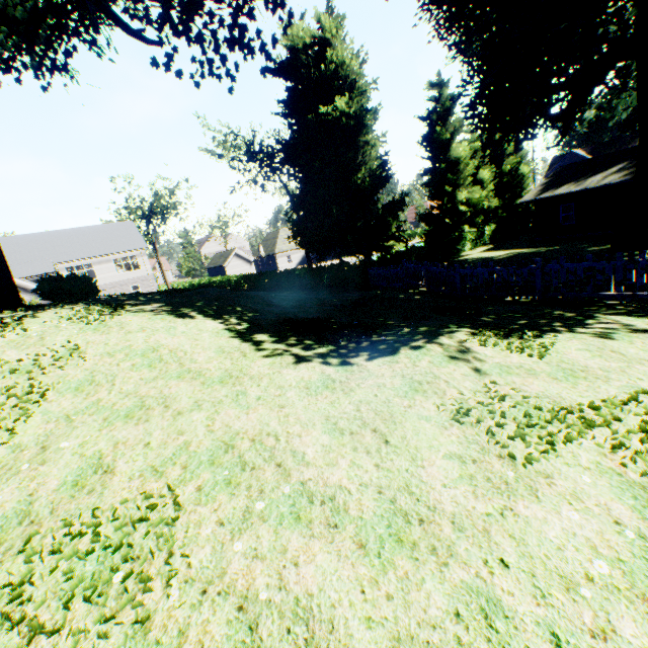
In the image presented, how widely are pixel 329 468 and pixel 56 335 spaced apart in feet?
24.5

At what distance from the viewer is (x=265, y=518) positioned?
2945 millimetres

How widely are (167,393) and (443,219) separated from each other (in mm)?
34038

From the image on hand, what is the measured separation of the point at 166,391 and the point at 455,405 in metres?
4.62

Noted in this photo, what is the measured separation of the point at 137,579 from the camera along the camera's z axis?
8.46ft

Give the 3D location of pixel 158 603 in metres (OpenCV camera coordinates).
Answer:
(-1.21, 2.05, 2.37)

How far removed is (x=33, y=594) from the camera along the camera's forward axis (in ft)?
8.21

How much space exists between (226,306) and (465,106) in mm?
22691

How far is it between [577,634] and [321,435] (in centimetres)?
265

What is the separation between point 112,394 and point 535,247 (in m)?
29.2

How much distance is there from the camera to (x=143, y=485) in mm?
3559

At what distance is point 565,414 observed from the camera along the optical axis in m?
4.05

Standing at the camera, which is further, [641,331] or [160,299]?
[160,299]

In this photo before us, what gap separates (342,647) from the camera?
6.76 feet

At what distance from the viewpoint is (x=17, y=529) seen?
10.4 ft

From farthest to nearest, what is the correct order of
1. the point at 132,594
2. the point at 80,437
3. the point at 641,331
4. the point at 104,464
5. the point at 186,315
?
the point at 186,315
the point at 641,331
the point at 80,437
the point at 104,464
the point at 132,594

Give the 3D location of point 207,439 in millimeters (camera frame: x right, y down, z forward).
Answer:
(-1517, 1504, 4203)

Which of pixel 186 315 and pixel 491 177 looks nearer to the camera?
pixel 186 315

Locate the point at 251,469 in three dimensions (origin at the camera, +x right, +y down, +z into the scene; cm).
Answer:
(-80, 160, 357)

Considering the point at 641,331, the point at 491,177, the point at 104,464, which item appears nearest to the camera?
the point at 104,464

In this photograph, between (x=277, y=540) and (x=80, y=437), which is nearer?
(x=277, y=540)

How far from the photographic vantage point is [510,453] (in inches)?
134

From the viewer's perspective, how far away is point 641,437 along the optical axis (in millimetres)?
3496
